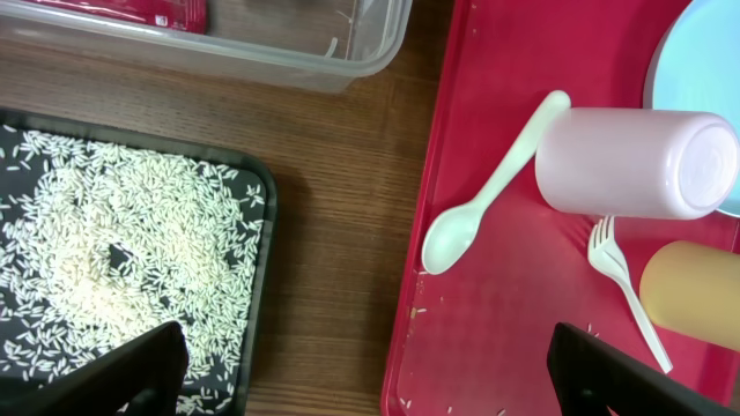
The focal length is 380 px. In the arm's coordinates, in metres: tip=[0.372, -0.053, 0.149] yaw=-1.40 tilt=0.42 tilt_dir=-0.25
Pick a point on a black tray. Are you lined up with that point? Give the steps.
Black tray: at (24, 120)
Going straight down, the gripper lands at: (326, 241)
Offset right in the picture ≈ -0.172 m
Offset up in the picture ≈ 0.075 m
Picture right, in the arm's axes = (cos(yaw), sin(yaw)) = (cos(-1.40), sin(-1.40)) = (0.170, -0.985)
Picture up, in the arm's axes = (-sin(yaw), cos(yaw)) = (0.985, 0.170)
Move = offset right * picture right + offset up * picture up = -0.172 * (0.170, -0.985) + 0.075 * (0.985, 0.170) = (0.045, 0.182) m
Goal = tip + move = (0.372, -0.053) + (0.045, 0.182) = (0.417, 0.129) m
Length of the move = sqrt(0.045^2 + 0.182^2) = 0.187 m
Lined up (within 0.02 m)? 0.187 >= 0.02, so no
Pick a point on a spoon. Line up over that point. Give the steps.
Spoon: at (453, 230)
Going straight down, the gripper lands at: (326, 241)
Offset right in the picture ≈ 0.088 m
Offset up in the picture ≈ 0.008 m
Picture right, in the arm's axes = (cos(yaw), sin(yaw)) = (cos(-1.40), sin(-1.40)) = (0.170, -0.985)
Picture up, in the arm's axes = (-sin(yaw), cos(yaw)) = (0.985, 0.170)
Move = offset right * picture right + offset up * picture up = 0.088 * (0.170, -0.985) + 0.008 * (0.985, 0.170) = (0.023, -0.085) m
Goal = tip + move = (0.372, -0.053) + (0.023, -0.085) = (0.395, -0.138) m
Length of the move = sqrt(0.023^2 + (-0.085)^2) = 0.088 m
Lined up already (within 0.02 m)? 0.088 >= 0.02, so no
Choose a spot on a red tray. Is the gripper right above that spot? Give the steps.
Red tray: at (530, 46)
Going straight down, the gripper lands at: (326, 241)
Offset right in the picture ≈ 0.145 m
Offset up in the picture ≈ 0.138 m
Picture right, in the arm's axes = (cos(yaw), sin(yaw)) = (cos(-1.40), sin(-1.40)) = (0.170, -0.985)
Picture up, in the arm's axes = (-sin(yaw), cos(yaw)) = (0.985, 0.170)
Move = offset right * picture right + offset up * picture up = 0.145 * (0.170, -0.985) + 0.138 * (0.985, 0.170) = (0.161, -0.119) m
Goal = tip + move = (0.372, -0.053) + (0.161, -0.119) = (0.533, -0.172) m
Length of the move = sqrt(0.161^2 + (-0.119)^2) = 0.200 m
Lined up (within 0.02 m)? 0.200 >= 0.02, so no
